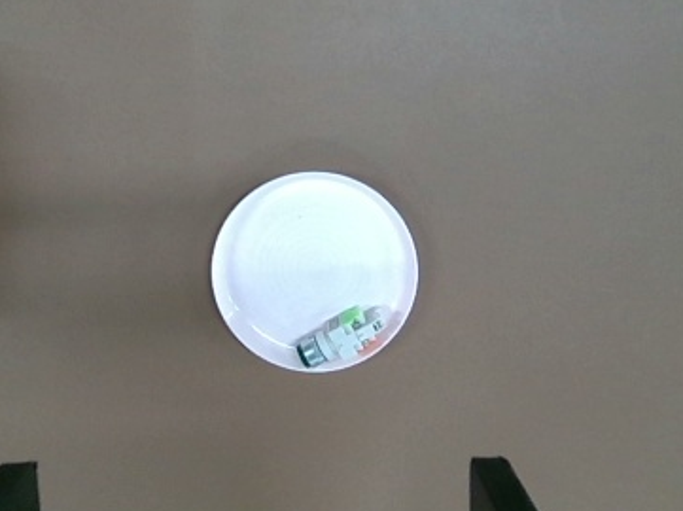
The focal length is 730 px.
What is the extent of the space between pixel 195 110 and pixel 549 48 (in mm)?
314

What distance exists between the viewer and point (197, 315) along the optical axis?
683mm

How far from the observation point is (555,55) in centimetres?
63.6

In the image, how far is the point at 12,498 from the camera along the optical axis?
13.5 cm

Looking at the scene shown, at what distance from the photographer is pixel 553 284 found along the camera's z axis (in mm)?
686

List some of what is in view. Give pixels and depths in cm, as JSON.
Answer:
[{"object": "pink plate", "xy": [299, 250], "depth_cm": 66.6}]

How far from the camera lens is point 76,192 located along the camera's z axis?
2.142ft

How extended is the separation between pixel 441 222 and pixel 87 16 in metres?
0.36

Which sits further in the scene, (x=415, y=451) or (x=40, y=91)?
(x=415, y=451)

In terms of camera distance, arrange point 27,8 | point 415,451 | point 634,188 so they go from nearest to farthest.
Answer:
point 27,8 < point 634,188 < point 415,451

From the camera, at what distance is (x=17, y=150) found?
25.29 inches

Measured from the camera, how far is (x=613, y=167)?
661 millimetres

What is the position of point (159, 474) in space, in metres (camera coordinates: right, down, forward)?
(-0.178, 0.213, 0.721)

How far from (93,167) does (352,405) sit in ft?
1.08

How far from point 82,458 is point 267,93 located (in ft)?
1.30

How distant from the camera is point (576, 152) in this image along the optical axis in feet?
2.15

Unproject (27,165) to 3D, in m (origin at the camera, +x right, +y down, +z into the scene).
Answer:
(-0.285, -0.082, 0.646)

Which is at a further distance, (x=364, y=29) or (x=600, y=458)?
(x=600, y=458)
